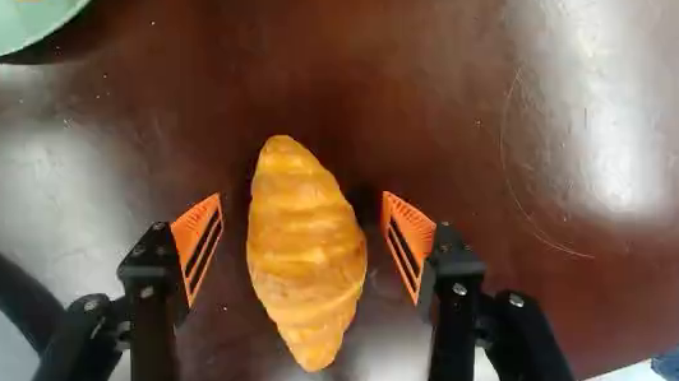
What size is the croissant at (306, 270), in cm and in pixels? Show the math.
Physical span ≈ 13.2 cm
Edges: (306, 149), (306, 370)
Span in the image = 370 - 149 = 221 px
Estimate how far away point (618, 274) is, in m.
0.186
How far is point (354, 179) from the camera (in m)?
0.189
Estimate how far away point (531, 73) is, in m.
0.171
